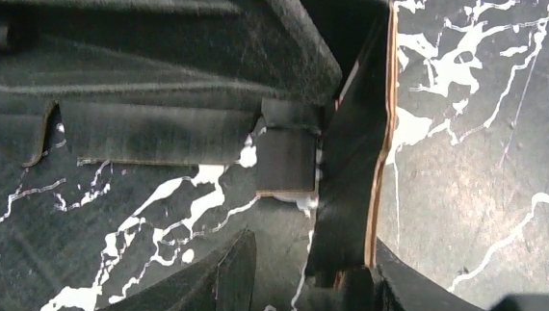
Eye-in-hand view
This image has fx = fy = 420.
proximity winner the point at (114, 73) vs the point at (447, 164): the point at (114, 73)
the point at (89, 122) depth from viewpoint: 6.7 in
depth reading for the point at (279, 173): 6.4 in
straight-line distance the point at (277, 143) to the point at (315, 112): 0.8 in
